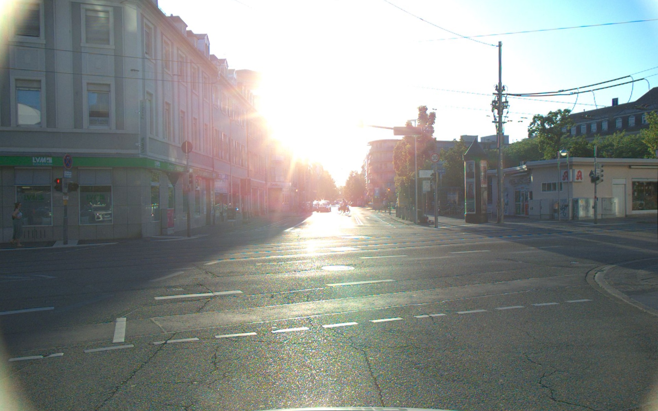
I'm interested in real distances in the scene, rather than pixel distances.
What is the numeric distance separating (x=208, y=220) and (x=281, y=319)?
3448 cm

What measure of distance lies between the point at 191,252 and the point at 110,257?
2433 millimetres

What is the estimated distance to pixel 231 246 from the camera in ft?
65.1

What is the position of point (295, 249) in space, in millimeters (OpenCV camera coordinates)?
(-1236, 1468, 17826)

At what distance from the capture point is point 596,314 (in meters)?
7.67

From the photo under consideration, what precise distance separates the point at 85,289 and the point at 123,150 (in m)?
17.6

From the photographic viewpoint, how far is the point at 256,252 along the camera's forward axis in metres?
17.8

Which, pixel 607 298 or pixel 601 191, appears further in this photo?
pixel 601 191

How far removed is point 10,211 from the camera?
24.6 meters

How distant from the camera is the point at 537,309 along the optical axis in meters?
7.99

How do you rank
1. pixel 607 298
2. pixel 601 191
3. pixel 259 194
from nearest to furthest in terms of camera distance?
pixel 607 298 → pixel 601 191 → pixel 259 194

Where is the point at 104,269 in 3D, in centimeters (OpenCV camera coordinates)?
(-560, 155, 1349)

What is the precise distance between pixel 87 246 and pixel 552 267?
1814 centimetres

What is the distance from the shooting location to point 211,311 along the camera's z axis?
7988 millimetres

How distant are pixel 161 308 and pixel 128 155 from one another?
1991 centimetres

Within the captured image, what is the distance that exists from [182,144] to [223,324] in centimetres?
2921

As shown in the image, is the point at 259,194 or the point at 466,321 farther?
the point at 259,194

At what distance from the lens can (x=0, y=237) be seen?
24411 millimetres

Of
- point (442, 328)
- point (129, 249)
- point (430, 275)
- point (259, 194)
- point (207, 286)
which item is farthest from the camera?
point (259, 194)

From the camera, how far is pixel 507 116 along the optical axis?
1378 inches

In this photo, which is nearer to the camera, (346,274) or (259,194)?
(346,274)

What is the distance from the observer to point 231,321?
7.30 m

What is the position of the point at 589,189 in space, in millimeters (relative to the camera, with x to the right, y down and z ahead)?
(17643, -865, 38286)
